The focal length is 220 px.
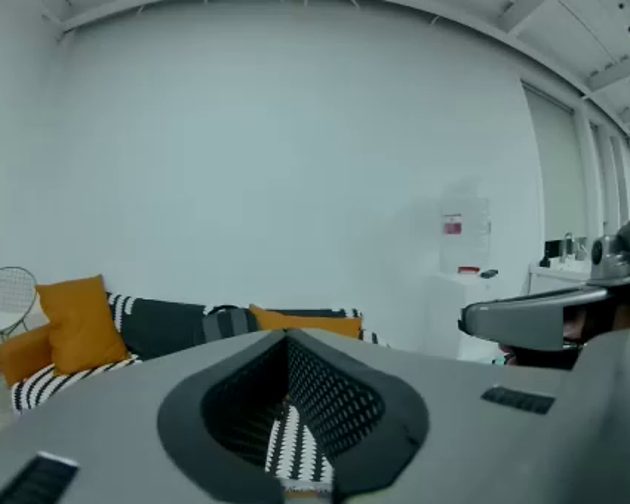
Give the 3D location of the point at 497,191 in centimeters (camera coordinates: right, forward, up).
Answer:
(134.8, 138.0, 38.6)

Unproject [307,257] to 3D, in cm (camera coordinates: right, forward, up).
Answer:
(-3.9, 121.2, -2.9)

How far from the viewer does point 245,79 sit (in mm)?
1053

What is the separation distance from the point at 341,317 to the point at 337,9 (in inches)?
82.03

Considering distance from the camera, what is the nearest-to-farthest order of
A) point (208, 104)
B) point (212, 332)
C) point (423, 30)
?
point (212, 332) < point (208, 104) < point (423, 30)

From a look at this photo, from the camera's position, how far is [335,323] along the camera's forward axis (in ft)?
3.474

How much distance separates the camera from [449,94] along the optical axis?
4.120ft

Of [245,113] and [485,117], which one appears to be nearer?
[245,113]

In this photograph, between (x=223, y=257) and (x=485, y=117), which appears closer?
(x=223, y=257)

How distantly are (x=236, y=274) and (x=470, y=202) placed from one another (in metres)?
1.273

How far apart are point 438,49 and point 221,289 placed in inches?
90.63

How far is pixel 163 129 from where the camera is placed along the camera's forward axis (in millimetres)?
1009

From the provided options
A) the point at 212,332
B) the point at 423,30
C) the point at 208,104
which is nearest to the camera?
the point at 212,332

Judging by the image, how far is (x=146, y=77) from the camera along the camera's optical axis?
93.6 centimetres

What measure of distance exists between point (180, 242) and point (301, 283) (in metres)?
0.706

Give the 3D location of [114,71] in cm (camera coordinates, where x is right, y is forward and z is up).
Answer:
(-138.9, 87.7, 121.0)

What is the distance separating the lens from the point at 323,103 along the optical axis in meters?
1.141

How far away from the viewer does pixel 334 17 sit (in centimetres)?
107.9

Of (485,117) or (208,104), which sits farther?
(485,117)

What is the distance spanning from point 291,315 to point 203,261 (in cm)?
55.4

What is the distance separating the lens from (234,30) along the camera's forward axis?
993mm

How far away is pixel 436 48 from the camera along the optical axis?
3.966 ft

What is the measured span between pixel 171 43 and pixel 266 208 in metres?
1.378
